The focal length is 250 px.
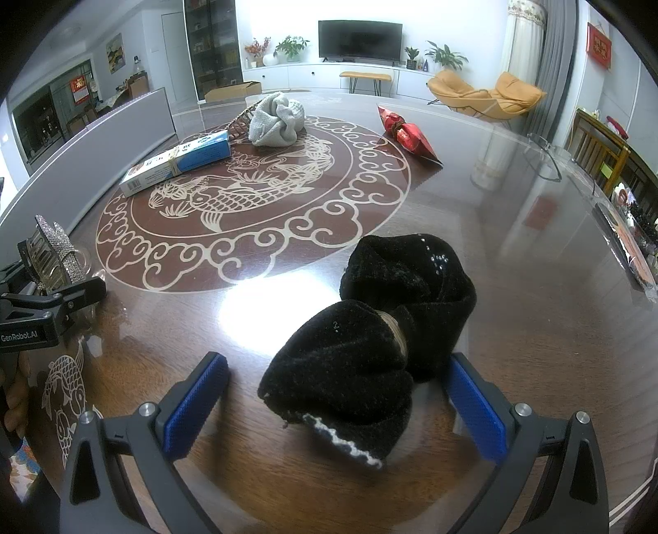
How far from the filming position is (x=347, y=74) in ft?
6.054

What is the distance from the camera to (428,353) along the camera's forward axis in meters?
0.092

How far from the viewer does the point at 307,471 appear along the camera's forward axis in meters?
0.085

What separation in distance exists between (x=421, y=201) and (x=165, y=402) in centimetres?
21.0

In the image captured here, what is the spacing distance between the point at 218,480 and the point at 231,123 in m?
0.339

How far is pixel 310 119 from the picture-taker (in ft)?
1.030

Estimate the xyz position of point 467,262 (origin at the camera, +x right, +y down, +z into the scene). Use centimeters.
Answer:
(9.0, -1.3, 15.1)

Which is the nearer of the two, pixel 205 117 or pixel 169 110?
pixel 169 110

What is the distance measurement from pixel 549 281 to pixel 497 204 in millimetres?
91

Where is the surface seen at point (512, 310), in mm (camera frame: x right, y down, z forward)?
(114, 18, 129)

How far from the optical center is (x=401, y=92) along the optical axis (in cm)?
199.1

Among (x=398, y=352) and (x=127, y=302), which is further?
(x=127, y=302)

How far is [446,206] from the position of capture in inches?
7.35

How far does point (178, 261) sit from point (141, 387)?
0.089 meters

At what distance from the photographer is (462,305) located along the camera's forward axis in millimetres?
96

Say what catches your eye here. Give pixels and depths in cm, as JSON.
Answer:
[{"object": "black velvet bow hair clip", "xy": [383, 341], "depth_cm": 8.1}, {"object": "red wrapped packet", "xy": [407, 134], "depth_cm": 23.7}]

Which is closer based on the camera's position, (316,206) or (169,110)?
(316,206)

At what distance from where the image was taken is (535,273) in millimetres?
147
